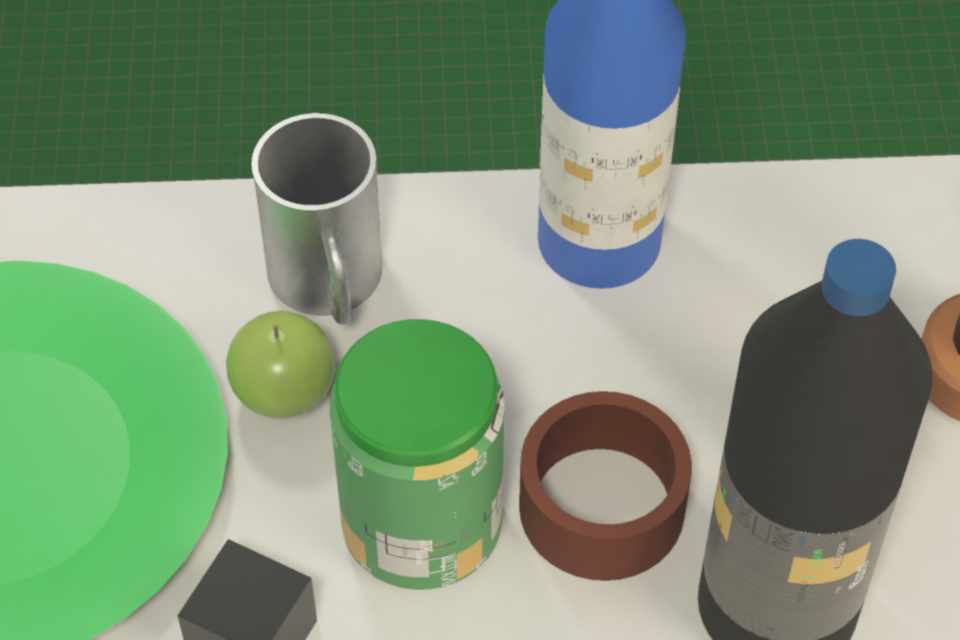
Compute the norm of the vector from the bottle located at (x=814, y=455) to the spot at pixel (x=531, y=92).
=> 4.2 feet.
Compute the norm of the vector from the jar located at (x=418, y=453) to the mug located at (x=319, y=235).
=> 0.7 feet.
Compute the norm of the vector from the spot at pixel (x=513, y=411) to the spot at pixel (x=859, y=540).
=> 0.9 feet.
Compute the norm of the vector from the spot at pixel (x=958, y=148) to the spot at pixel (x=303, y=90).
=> 2.2 feet.
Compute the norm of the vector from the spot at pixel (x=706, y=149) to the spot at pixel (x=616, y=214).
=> 3.1 feet.
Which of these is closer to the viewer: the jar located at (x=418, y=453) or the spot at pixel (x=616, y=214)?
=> The jar located at (x=418, y=453).
